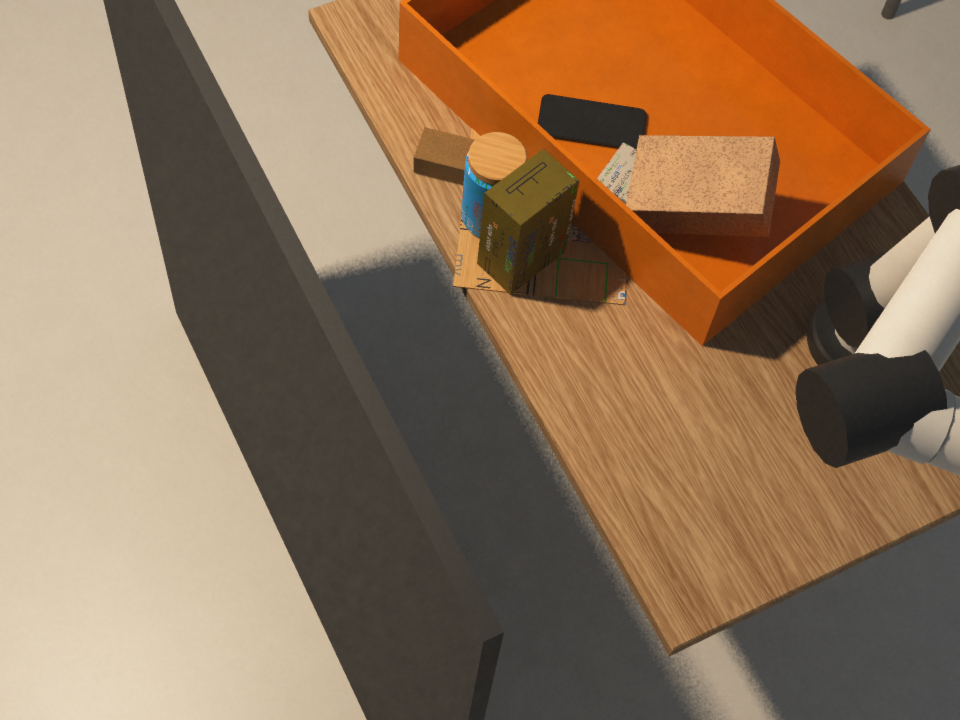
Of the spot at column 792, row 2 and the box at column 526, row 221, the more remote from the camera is the spot at column 792, row 2.
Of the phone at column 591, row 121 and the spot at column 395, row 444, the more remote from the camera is the phone at column 591, row 121.
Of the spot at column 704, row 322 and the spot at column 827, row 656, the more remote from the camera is the spot at column 827, row 656.
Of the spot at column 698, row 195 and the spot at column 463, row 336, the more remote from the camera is the spot at column 463, row 336.
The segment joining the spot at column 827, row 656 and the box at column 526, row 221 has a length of 105 cm.
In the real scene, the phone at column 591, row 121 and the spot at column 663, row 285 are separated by 29 cm, point to point.
